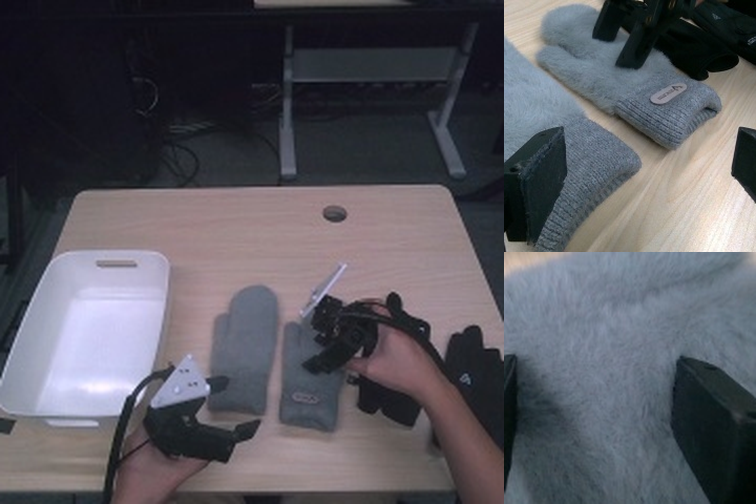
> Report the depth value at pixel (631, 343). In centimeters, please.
Around 9.8 centimetres.
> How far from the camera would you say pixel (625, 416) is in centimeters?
Looks like 9.6 centimetres.
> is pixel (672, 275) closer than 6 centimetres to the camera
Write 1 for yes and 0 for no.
0
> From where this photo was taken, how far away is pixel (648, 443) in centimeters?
Around 9.6 centimetres.
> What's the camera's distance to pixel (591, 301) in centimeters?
Somewhere near 9.7 centimetres.
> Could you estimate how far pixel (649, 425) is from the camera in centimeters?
About 9.7 centimetres.
